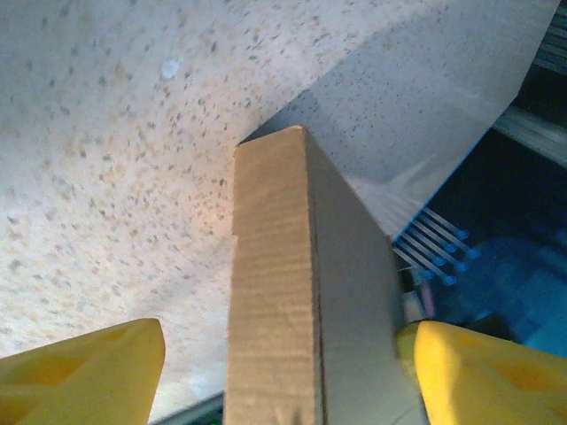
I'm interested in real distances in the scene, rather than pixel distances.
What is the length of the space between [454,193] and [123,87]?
0.762m

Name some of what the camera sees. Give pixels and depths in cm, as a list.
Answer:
- paper box (275,310): 12.9 cm

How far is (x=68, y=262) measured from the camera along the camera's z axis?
148 millimetres

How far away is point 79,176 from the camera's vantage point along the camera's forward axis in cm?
12.7

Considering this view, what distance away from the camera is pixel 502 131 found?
72.6 centimetres

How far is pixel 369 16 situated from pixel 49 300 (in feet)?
0.709

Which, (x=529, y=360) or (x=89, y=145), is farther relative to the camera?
(x=89, y=145)

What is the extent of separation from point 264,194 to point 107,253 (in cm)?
8.0

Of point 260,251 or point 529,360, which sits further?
point 260,251

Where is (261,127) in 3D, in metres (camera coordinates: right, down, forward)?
(-0.012, -0.045, 0.183)

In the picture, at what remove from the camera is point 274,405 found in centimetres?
11.2

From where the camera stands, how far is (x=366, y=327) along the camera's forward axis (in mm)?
179

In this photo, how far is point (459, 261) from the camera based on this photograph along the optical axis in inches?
28.19

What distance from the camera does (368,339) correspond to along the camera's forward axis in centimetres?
17.7

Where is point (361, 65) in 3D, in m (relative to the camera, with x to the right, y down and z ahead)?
(0.049, -0.092, 0.215)

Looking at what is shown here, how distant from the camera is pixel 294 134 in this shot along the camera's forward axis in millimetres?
154

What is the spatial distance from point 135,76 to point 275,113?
0.081 meters
